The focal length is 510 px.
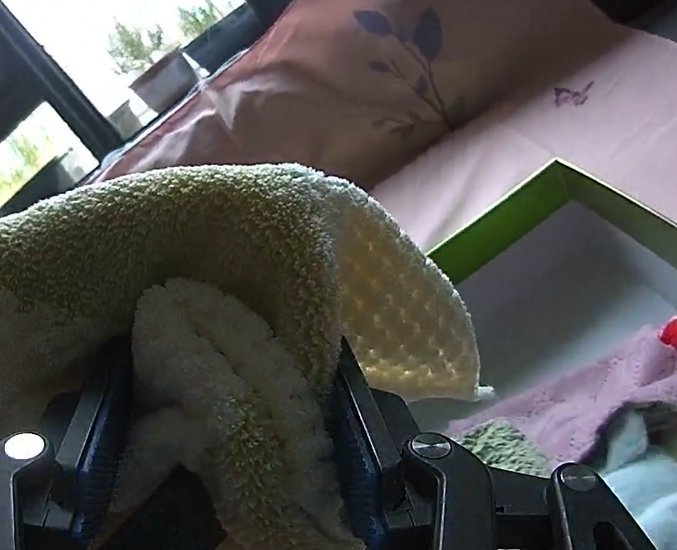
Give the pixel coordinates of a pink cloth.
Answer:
(604,397)

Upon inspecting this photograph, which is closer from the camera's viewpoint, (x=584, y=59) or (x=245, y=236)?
(x=245, y=236)

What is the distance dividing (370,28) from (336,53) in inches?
2.11

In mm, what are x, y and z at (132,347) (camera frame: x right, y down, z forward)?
(-41, 15, 98)

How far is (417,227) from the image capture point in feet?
1.575

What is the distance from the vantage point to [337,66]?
1.926 ft

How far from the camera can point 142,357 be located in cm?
9.5

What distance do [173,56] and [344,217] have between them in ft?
4.373

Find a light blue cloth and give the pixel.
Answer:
(670,522)

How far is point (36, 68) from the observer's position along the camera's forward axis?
1.063 metres

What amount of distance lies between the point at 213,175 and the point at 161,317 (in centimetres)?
3.1

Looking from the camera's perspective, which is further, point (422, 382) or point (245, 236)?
point (422, 382)

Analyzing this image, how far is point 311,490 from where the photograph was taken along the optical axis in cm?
9.2

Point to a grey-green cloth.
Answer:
(495, 438)

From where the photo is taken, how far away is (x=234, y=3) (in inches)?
46.64

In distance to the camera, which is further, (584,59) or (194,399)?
(584,59)

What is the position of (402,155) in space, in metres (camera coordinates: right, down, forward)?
(0.078, -0.138, 0.594)

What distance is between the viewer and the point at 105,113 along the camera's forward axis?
122.0cm

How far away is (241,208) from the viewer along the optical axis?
0.327 ft

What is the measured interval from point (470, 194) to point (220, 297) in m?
0.400
